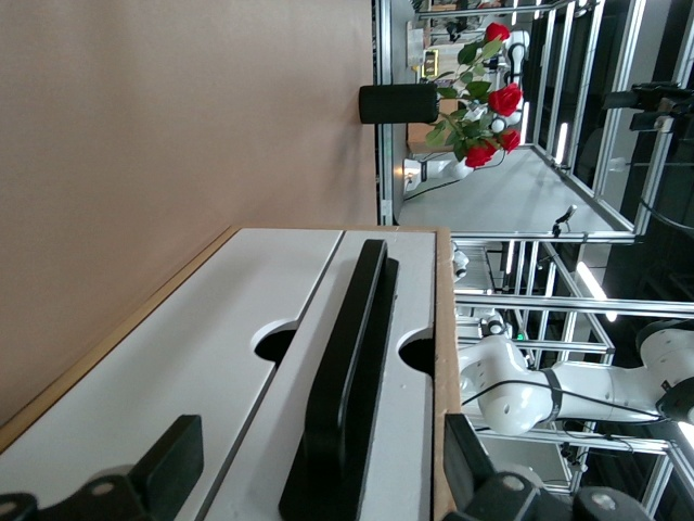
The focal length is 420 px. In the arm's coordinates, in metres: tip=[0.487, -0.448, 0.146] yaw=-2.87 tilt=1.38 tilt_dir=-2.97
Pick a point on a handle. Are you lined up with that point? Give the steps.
Handle: at (348, 379)
Going straight down, the gripper lands at: (9, 394)
Gap right in the image: about 0.008 m
Gap up in the image: about 0.015 m
Image right, in the arm's axes = (cos(yaw), sin(yaw)) = (cos(-2.87), sin(-2.87)) = (-0.963, -0.268)
Image up, in the arm's axes = (-sin(yaw), cos(yaw)) = (0.268, -0.963)
Move = gap right * image right + gap up * image up = 0.008 * (-0.963, -0.268) + 0.015 * (0.268, -0.963) = (-0.004, -0.017) m
Goal = tip + move = (0.487, -0.448) + (-0.004, -0.017) = (0.483, -0.465) m
Distance to move = sqrt((-0.004)^2 + (-0.017)^2) = 0.017 m
Lined up (within 0.02 m)? 0.017 < 0.02, so yes
